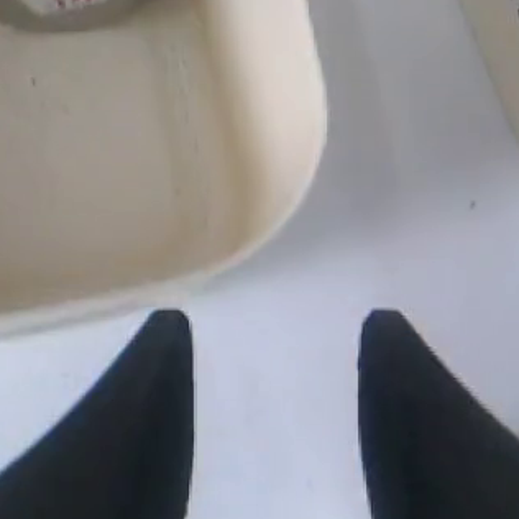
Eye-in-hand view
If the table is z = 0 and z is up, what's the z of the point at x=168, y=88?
~0 centimeters
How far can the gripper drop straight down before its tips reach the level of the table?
~24 centimeters
